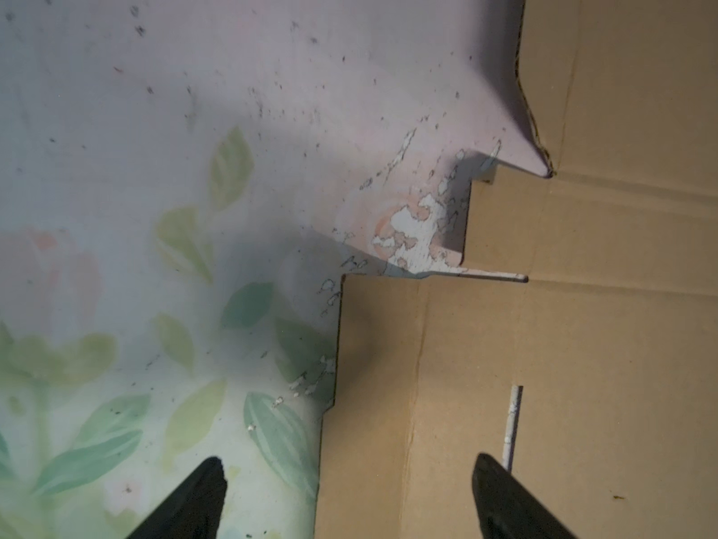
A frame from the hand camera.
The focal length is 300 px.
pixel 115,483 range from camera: 12 cm
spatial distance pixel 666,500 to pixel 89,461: 32 cm
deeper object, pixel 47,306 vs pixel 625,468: pixel 625,468
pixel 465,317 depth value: 15 cm
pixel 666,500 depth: 19 cm
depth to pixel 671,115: 17 cm
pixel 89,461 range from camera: 12 cm
